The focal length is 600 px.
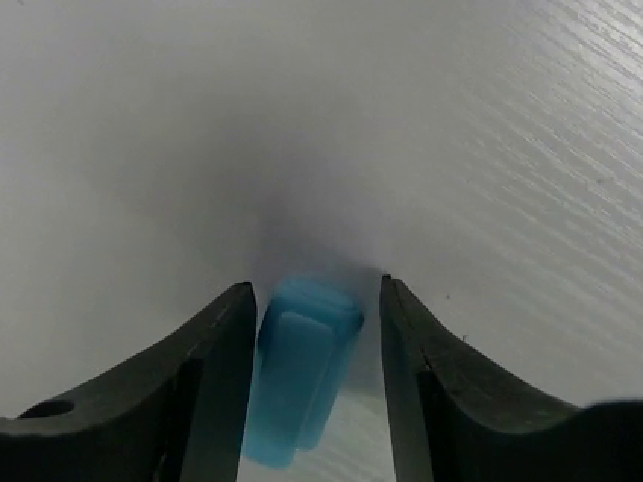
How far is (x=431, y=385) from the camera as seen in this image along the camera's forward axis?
8.4 cm

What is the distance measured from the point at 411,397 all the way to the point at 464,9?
92mm

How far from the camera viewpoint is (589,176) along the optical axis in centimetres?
14.0

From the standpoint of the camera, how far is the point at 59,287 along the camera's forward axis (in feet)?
0.56

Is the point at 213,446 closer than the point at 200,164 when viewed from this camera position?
Yes

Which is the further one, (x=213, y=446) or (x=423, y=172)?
(x=423, y=172)

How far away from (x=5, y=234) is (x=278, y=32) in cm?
9.5

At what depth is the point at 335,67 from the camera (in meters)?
0.14

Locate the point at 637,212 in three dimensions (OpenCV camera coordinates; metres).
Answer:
(0.076, -0.007, 0.140)

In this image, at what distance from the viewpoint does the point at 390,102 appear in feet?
0.47

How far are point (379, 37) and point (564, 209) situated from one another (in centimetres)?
6.1

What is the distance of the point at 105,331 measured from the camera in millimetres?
170

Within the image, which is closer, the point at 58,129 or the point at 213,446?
the point at 213,446

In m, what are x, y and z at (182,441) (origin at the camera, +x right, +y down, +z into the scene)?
(-0.019, 0.027, 0.083)

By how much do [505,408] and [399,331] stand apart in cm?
3.8

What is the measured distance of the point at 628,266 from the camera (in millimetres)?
144

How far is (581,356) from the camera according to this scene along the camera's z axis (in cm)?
15.1

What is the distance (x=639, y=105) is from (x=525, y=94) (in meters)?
0.03

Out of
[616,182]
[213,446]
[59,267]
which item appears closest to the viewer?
[213,446]

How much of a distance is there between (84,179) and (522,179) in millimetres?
113

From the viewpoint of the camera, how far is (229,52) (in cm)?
14.6

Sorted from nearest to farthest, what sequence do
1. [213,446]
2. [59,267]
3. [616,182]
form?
[213,446]
[616,182]
[59,267]

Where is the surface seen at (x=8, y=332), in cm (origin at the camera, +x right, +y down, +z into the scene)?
(-9.0, 2.6, 17.6)
